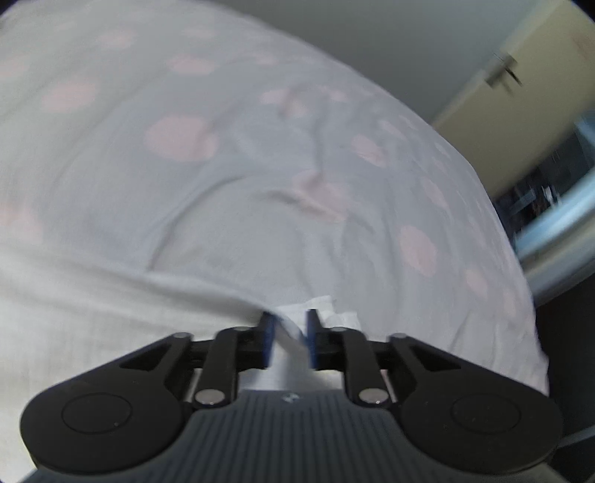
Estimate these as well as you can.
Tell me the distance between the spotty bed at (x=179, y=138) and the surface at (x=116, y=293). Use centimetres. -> 15.2
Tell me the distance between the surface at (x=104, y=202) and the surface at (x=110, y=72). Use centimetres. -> 20.6
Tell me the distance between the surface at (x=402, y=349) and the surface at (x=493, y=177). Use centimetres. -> 209.5
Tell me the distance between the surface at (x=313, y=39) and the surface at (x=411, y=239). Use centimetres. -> 139.5
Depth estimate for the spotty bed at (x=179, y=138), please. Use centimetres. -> 22.2
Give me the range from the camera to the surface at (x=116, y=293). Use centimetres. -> 13.8
